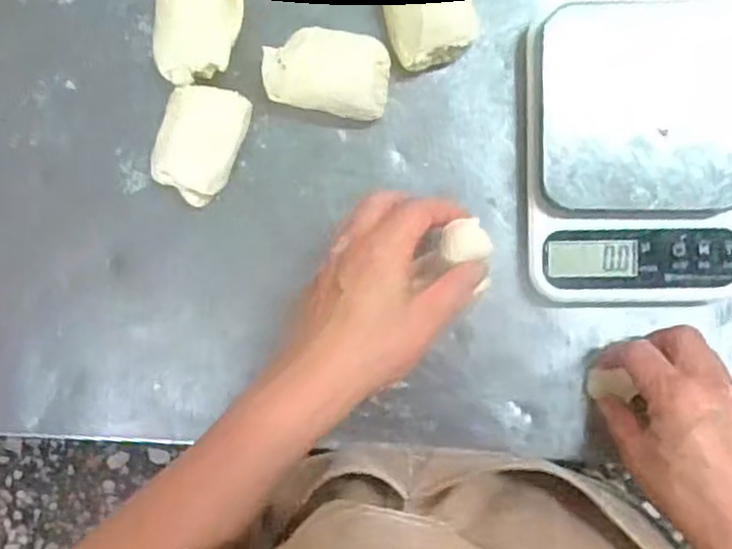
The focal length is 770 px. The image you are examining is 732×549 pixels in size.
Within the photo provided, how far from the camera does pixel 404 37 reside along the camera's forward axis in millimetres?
463

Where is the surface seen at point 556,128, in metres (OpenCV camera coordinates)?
(0.112, -0.086, 0.452)

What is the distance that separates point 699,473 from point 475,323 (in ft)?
0.52

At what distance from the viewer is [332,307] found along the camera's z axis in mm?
385

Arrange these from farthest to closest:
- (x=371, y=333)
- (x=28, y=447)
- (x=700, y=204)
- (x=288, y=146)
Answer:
(x=28, y=447), (x=288, y=146), (x=700, y=204), (x=371, y=333)

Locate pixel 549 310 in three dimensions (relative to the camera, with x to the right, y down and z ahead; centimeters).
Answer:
(11.6, 2.3, 48.6)

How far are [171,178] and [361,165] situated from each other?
120 millimetres

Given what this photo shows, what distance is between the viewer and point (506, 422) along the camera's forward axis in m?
0.49

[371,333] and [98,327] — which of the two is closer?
[371,333]

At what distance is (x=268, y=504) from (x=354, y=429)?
169 millimetres

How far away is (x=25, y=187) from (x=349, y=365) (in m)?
0.28

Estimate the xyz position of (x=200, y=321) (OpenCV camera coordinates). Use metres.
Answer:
(-0.110, 0.031, 0.513)

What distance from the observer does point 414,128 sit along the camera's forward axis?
0.49m

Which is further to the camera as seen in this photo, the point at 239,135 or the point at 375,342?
the point at 239,135

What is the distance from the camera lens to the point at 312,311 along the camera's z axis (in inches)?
15.26

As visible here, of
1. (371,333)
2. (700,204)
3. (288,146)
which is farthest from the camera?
(288,146)

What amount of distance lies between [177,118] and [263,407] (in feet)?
0.69

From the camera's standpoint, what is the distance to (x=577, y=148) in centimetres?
44.9

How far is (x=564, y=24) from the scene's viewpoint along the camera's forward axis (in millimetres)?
454

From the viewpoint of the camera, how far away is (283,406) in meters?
0.36

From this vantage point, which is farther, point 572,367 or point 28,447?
point 28,447

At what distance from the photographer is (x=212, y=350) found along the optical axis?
0.52m

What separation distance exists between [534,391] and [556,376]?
1.7 cm
